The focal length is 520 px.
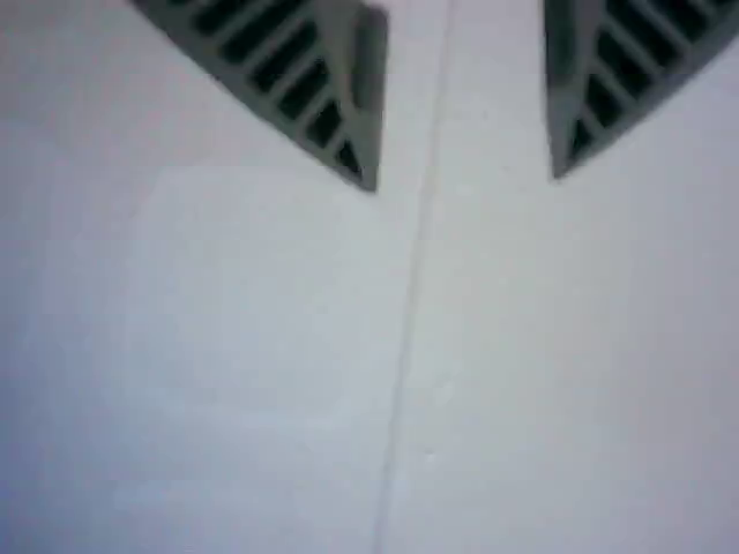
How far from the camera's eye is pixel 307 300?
0.243 metres

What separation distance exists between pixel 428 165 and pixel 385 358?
92 mm

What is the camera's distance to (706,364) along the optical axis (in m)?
0.237

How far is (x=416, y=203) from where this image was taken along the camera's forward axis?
0.244 m

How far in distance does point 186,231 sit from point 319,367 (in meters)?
0.089

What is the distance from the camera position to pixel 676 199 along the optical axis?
0.788ft

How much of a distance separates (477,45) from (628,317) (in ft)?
0.469

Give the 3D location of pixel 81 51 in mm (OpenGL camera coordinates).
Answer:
(-131, 104, -251)

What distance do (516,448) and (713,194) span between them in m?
0.146

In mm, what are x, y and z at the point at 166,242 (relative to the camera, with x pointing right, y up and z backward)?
(-89, 13, -246)

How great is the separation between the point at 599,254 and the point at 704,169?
0.203 ft

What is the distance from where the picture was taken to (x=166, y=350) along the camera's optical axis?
9.59 inches

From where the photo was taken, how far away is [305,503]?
0.784 feet

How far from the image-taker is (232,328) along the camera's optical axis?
0.243 meters

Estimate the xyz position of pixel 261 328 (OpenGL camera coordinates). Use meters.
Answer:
(-0.044, -0.027, -0.243)

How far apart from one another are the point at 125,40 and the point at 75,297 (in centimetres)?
12.3

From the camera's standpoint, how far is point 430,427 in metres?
0.239

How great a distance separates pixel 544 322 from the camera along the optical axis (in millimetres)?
240
